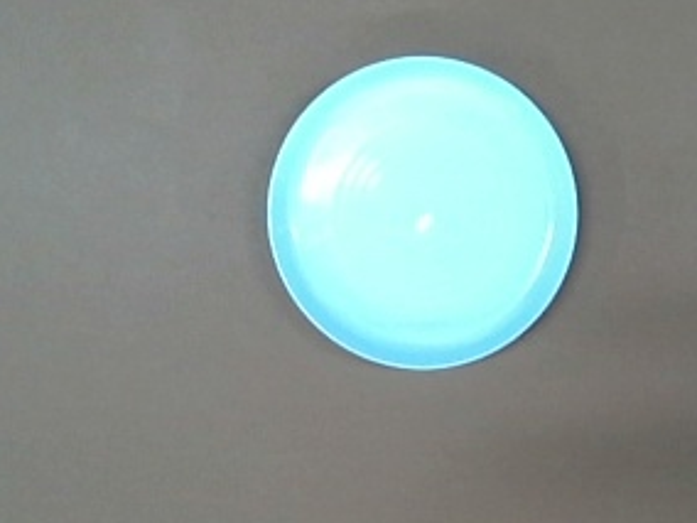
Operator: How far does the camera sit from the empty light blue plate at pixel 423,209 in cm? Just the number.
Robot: 58
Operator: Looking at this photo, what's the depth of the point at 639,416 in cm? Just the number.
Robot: 58
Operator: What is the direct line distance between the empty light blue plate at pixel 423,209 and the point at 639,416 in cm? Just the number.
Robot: 19
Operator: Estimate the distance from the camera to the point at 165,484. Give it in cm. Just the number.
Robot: 62
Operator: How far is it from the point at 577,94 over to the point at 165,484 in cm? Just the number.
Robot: 36
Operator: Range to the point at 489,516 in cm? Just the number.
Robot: 59
